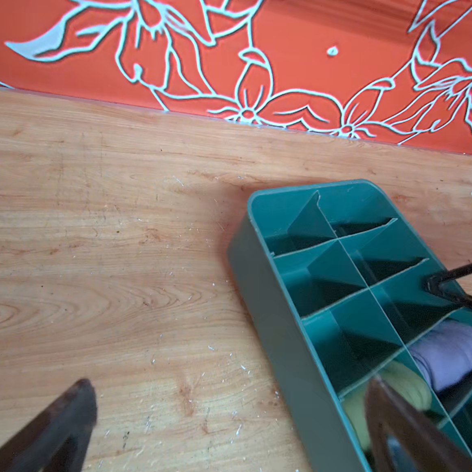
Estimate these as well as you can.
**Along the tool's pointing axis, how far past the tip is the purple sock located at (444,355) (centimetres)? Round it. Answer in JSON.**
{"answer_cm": 13}

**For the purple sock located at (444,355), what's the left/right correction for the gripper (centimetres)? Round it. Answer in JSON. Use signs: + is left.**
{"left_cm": -22}

